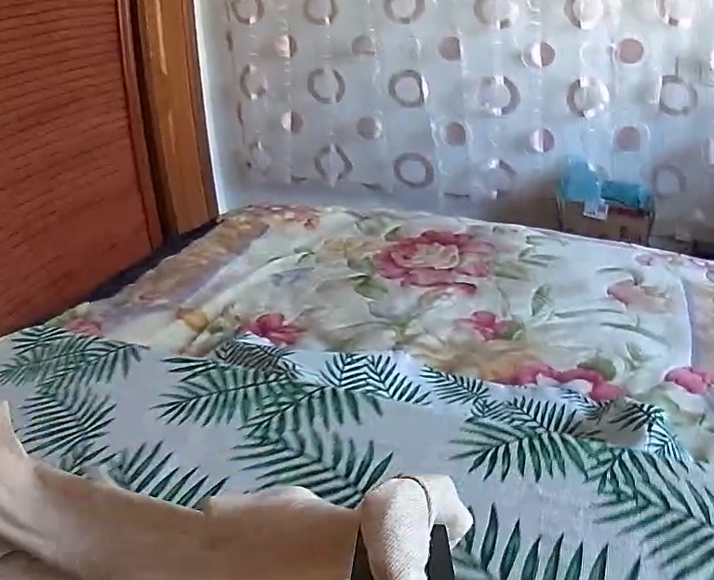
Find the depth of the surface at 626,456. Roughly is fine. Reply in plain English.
In camera coordinates, the surface at 626,456 has a depth of 26cm.
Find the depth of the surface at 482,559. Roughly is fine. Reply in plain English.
In camera coordinates, the surface at 482,559 has a depth of 21cm.
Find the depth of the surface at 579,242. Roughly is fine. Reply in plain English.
In camera coordinates, the surface at 579,242 has a depth of 117cm.
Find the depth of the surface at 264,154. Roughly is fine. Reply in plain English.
In camera coordinates, the surface at 264,154 has a depth of 226cm.
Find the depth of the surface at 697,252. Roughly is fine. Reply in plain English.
In camera coordinates, the surface at 697,252 has a depth of 162cm.
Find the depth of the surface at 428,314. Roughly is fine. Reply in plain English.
In camera coordinates, the surface at 428,314 has a depth of 86cm.
